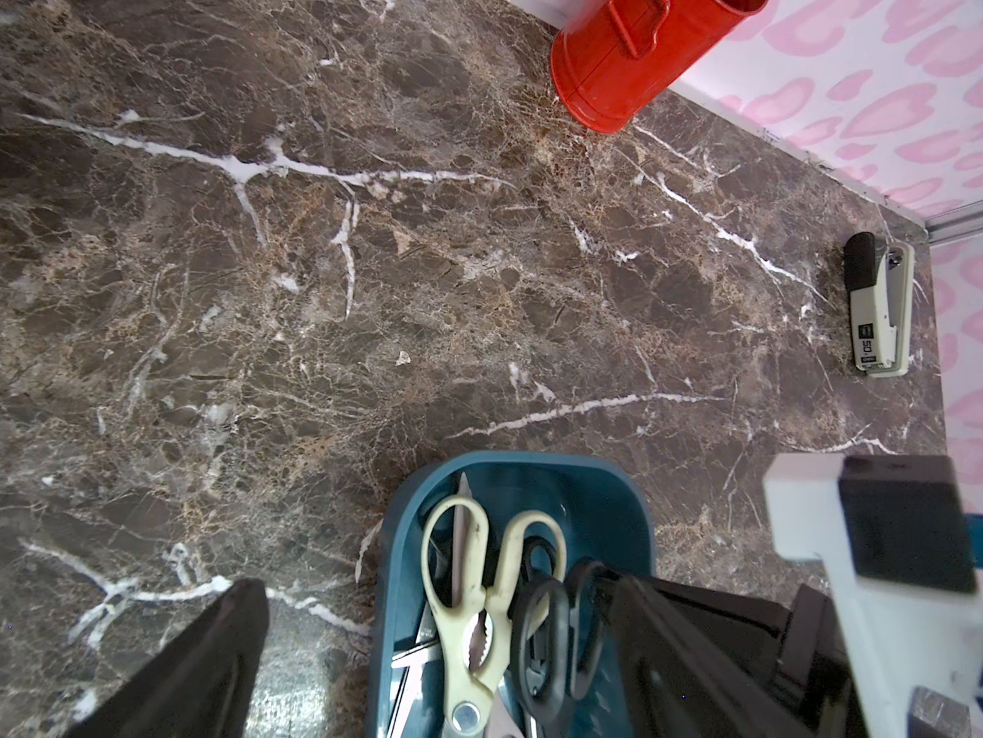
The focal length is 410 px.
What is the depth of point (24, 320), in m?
0.200
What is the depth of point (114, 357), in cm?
21.2
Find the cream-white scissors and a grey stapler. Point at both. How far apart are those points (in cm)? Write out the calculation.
Cream-white scissors: pixel (470, 685), depth ≈ 23.2 cm
Grey stapler: pixel (879, 265), depth ≈ 45.7 cm
Difference across the image ≈ 54.4 cm
Depth difference = 45.7 - 23.2 = 22.5 cm
Distance = √(difference across the image² + depth difference²) = √(54.4² + 22.5²) = 58.9 cm
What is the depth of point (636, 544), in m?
0.251
